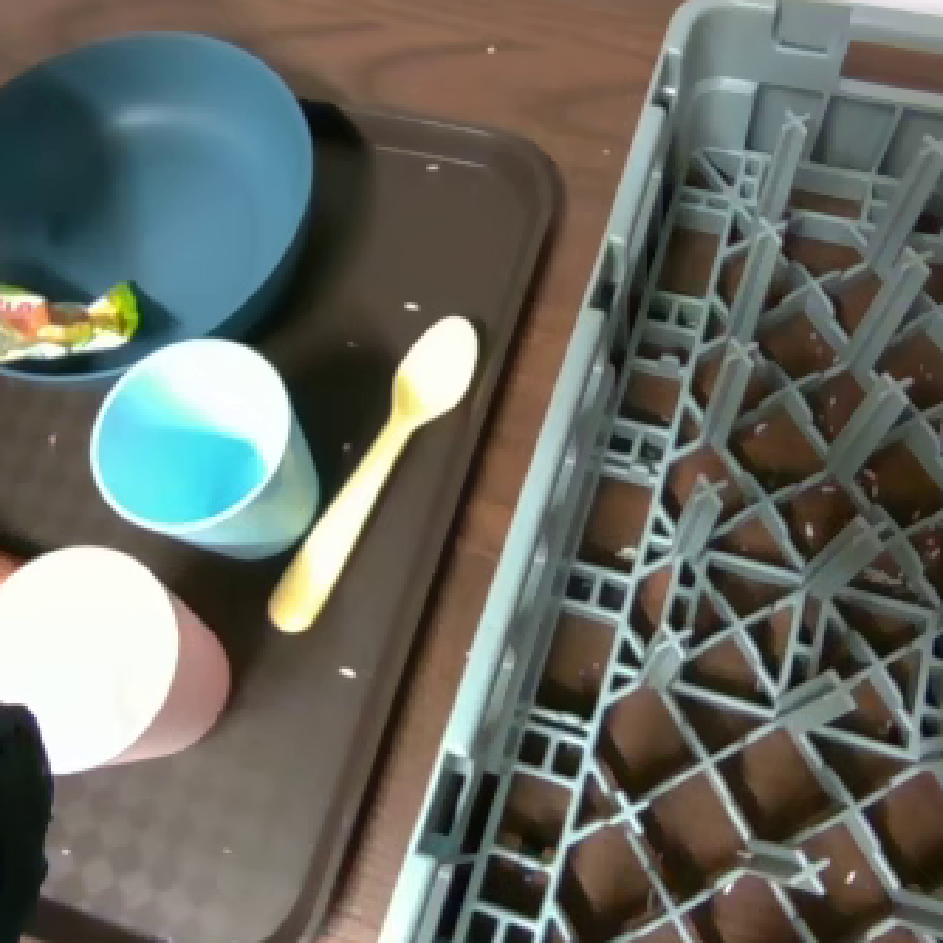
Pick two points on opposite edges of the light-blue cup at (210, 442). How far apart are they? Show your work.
True span ≈ 8.8 cm
Edge pixels: (101, 406), (318, 478)
Apparent span = √((318 − 101)² + (478 − 406)²) = 229 px
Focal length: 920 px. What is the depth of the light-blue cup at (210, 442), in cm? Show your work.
Distance from the camera = focal length × true span / apparent span = 920 × 8.8 / 229 = 35.4 cm
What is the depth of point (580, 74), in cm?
49.5
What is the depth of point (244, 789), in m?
0.370
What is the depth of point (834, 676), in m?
0.342
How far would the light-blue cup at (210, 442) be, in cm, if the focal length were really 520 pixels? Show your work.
Distance from the camera = focal length × true span / apparent span = 520 × 8.8 / 229 = 20.0 cm
